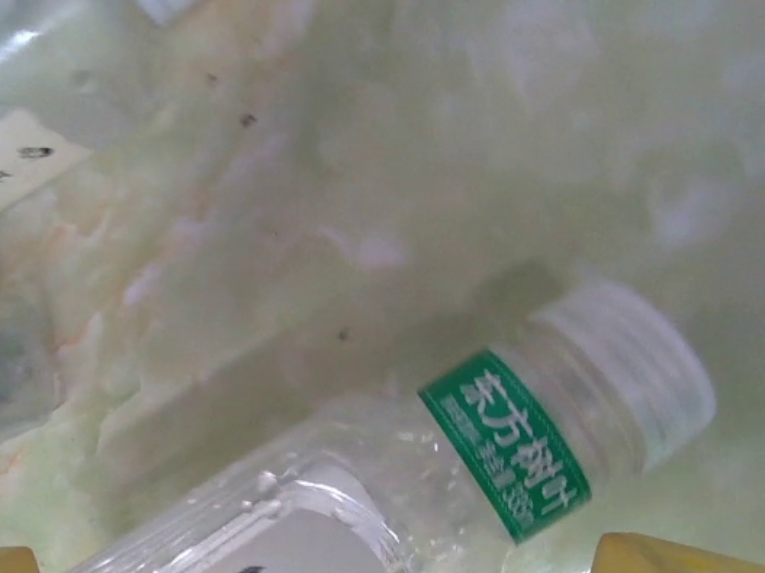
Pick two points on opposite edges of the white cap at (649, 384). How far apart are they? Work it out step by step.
Physical size ≈ 3.9 cm
Edge pixels: (579, 289), (689, 439)
Size in the image = √((689 − 579)² + (439 − 289)²) = 186 px
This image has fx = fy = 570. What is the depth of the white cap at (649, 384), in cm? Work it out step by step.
Depth = focal length × physical size / size in the image = 570 × 3.9 / 186 = 12.0 cm
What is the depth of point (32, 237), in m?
0.189
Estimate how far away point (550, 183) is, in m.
0.147
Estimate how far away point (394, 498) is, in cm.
11.0
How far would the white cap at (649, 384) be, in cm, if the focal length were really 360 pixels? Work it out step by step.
Depth = focal length × physical size / size in the image = 360 × 3.9 / 186 = 7.5 cm
